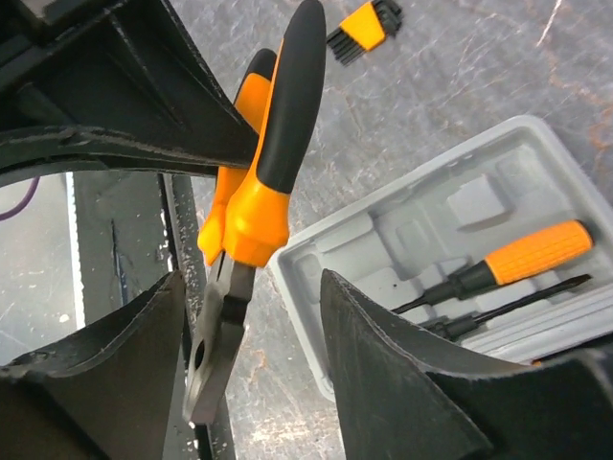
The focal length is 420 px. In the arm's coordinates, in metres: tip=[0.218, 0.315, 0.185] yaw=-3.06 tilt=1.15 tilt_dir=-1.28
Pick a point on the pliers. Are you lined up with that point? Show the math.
Pliers: at (244, 230)
Spot straight below the gripper: (252, 279)
Offset right in the image: about 0.005 m
Offset up in the image: about 0.015 m
Image right, in the arm's axes = (cos(yaw), sin(yaw)) = (cos(-3.06), sin(-3.06)) = (-0.997, -0.082)
Image up, in the arm's axes = (-sin(yaw), cos(yaw)) = (0.082, -0.997)
Move = offset right * image right + offset up * image up = 0.005 * (-0.997, -0.082) + 0.015 * (0.082, -0.997) = (-0.004, -0.015) m
Goal = tip + move = (0.218, 0.315) + (-0.004, -0.015) = (0.214, 0.300) m
Length of the move = sqrt((-0.004)^2 + (-0.015)^2) = 0.016 m
Lined up (within 0.02 m)? 0.016 < 0.02, so yes
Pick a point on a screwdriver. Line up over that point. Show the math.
Screwdriver: at (543, 249)
Spot straight below the gripper: (252, 279)
Offset right in the image: about 0.114 m
Offset up in the image: about 0.026 m
Image right, in the arm's axes = (cos(yaw), sin(yaw)) = (cos(-3.06), sin(-3.06)) = (-0.997, -0.082)
Image up, in the arm's axes = (-sin(yaw), cos(yaw)) = (0.082, -0.997)
Move = offset right * image right + offset up * image up = 0.114 * (-0.997, -0.082) + 0.026 * (0.082, -0.997) = (-0.112, -0.035) m
Goal = tip + move = (0.218, 0.315) + (-0.112, -0.035) = (0.106, 0.280) m
Length of the move = sqrt((-0.112)^2 + (-0.035)^2) = 0.117 m
Lined up before moving (within 0.02 m)? 0.117 >= 0.02, so no
